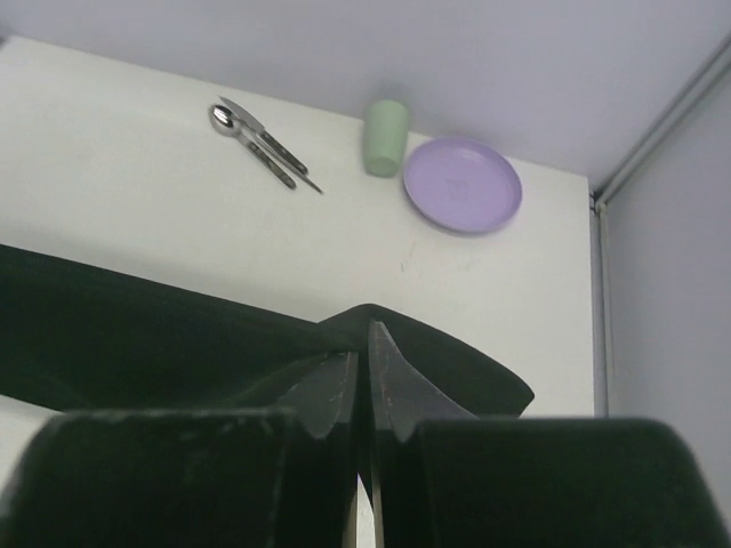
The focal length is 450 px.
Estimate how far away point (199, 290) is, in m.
0.612
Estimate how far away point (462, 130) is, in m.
0.779
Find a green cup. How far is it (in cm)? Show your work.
Pixel: (386, 117)
Edges: (380, 175), (389, 101)
Span in pixels = sqrt((389 - 380)^2 + (175 - 101)^2) = 75 px
Actual span ≈ 12.2 cm
Distance = focal length * actual span / span in pixels = 450 * 12.2 / 75 = 73.2 cm
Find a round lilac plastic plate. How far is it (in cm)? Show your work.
Pixel: (460, 183)
Edges: (409, 158), (516, 212)
Span in pixels = sqrt((516 - 409)^2 + (212 - 158)^2) = 120 px
Actual span ≈ 19.7 cm
Distance = focal length * actual span / span in pixels = 450 * 19.7 / 120 = 73.9 cm
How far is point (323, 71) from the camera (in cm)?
74.4
